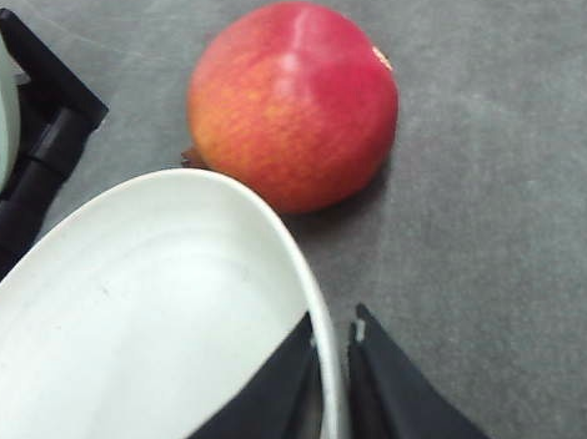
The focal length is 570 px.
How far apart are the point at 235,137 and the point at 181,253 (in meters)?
0.043

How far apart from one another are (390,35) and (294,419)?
0.779ft

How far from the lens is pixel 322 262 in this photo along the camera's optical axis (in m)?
0.222

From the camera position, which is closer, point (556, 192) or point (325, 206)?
point (556, 192)

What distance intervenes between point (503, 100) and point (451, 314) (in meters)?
0.096

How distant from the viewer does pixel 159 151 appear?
12.37 inches

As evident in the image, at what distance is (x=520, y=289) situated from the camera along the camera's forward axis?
0.182 metres

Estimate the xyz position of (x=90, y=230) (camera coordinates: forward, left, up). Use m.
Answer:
(0.212, 0.073, -0.004)

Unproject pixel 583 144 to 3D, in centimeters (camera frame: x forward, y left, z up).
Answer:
(20.0, -10.6, 2.8)

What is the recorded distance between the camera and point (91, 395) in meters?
0.200

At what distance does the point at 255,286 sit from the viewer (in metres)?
0.170

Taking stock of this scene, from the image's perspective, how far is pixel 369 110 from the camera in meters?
0.195

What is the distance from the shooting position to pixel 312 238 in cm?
23.1

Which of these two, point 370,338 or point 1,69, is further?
point 1,69

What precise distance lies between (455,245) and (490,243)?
1.2 centimetres

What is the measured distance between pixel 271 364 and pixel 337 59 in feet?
0.407

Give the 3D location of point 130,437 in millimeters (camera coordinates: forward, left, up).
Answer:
(184, 50, -67)

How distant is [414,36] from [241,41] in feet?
0.359

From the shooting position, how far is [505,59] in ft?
0.782

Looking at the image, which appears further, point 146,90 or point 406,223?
point 146,90

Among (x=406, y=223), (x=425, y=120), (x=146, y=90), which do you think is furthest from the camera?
(x=146, y=90)

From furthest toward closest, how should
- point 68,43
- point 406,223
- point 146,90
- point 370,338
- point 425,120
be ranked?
point 68,43 > point 146,90 > point 425,120 > point 406,223 > point 370,338

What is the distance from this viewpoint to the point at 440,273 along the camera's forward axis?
19.8 cm
